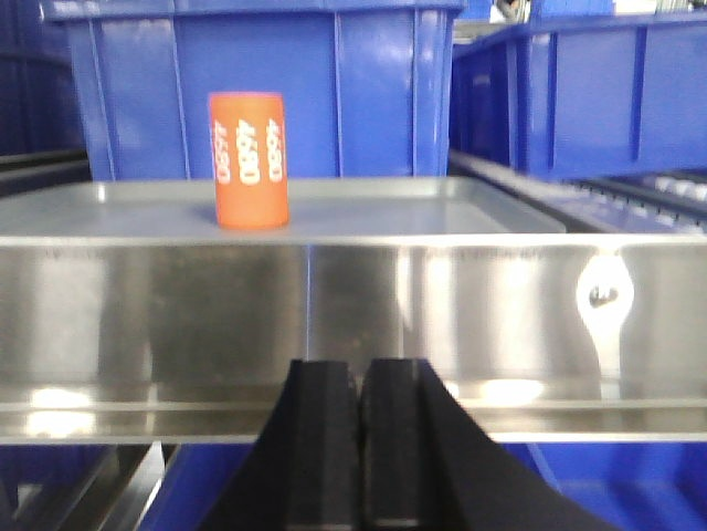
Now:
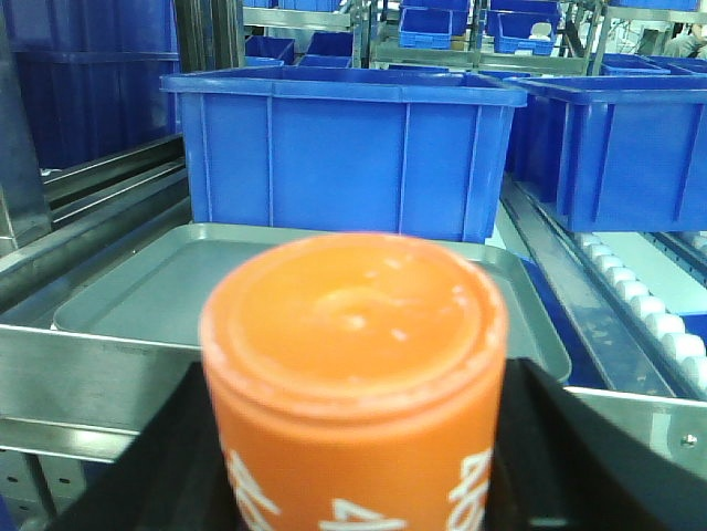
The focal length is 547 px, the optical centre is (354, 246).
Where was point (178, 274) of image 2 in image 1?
[64, 222]
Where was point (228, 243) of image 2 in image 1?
[135, 201]
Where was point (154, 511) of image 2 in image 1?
on the gripper
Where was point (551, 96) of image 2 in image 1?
[490, 42]
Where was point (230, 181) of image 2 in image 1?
[134, 129]
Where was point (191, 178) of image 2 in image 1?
[86, 130]
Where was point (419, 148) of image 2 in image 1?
[352, 69]
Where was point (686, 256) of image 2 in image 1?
[652, 200]
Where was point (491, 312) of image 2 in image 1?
moved
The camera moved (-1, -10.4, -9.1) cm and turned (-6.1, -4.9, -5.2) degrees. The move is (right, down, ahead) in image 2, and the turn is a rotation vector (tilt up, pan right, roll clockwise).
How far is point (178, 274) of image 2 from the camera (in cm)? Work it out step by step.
In image 1: (64, 222)
Lens distortion: small
Corrected for the turn = (64, 222) rotated by (6.1, 4.9, 5.2) degrees = (124, 142)
Parallax in y = 142 - 274 = -132 px
Pixels from centre = 142 - 246 = -104 px
Depth = (focal length * move down - pixels from centre * move ahead) / parallax = (547 * (-10.4) - (-104) * (-9.1)) / (-132) = (-5688.8 - 946.4) / (-132) = -6635.2 / (-132) = 50.3 cm
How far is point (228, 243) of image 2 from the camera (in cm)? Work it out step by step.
In image 1: (135, 201)
Lens distortion: small
Corrected for the turn = (135, 201) rotated by (6.1, 4.9, 5.2) degrees = (192, 126)
Parallax in y = 126 - 243 = -117 px
Pixels from centre = 126 - 246 = -120 px
Depth = (focal length * move down - pixels from centre * move ahead) / parallax = (547 * (-10.4) - (-120) * (-9.1)) / (-117) = (-5688.8 - 1092) / (-117) = -6780.8 / (-117) = 58.0 cm
